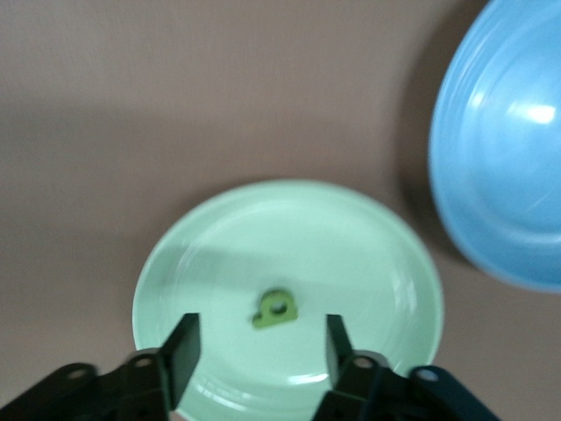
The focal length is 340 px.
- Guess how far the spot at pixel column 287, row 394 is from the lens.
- Approx. 0.255 metres.
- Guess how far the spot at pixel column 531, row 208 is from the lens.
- Approx. 0.215 metres.
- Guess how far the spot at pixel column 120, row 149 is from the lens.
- Approx. 0.207 metres.
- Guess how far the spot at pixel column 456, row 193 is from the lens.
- Approx. 0.203 metres.
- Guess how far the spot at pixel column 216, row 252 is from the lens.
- Approx. 0.219 metres.
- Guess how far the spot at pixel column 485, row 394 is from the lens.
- Approx. 0.268 metres.
